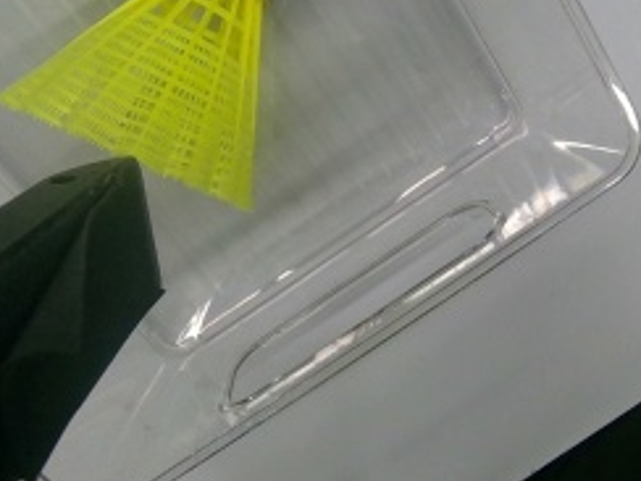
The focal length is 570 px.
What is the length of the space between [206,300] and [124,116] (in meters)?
0.089

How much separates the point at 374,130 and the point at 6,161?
0.115 m

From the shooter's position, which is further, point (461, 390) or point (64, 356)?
point (461, 390)

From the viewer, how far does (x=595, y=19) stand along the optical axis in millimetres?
180

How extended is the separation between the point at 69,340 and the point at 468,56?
0.503 ft

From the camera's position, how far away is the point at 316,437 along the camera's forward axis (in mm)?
226

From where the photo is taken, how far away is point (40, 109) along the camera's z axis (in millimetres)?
133

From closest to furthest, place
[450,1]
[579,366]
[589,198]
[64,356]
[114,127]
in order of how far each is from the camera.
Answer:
[64,356] → [114,127] → [450,1] → [589,198] → [579,366]

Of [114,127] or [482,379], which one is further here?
[482,379]

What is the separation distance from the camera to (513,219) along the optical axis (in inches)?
7.90

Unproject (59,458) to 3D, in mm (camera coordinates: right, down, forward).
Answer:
(-92, 78, 226)

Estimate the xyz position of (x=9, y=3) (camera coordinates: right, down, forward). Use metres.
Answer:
(-0.090, -0.070, 0.180)

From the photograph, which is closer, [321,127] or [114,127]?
[114,127]

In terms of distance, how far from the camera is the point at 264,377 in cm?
21.8

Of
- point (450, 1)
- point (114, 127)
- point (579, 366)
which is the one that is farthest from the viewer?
point (579, 366)

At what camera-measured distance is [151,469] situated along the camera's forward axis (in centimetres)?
22.8

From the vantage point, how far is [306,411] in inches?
8.76

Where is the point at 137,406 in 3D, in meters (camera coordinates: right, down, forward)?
(-0.064, 0.059, 0.220)

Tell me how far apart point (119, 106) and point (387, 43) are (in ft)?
0.291

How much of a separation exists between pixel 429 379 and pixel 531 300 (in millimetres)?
50

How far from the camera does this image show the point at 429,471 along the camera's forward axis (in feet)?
0.762

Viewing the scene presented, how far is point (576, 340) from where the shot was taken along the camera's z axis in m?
0.216

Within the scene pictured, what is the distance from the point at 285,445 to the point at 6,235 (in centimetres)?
17.7
